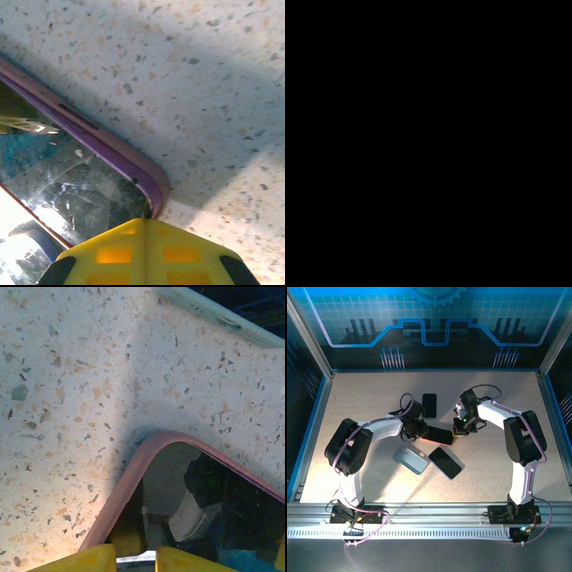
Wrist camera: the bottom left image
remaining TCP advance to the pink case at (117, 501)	0.3 inches
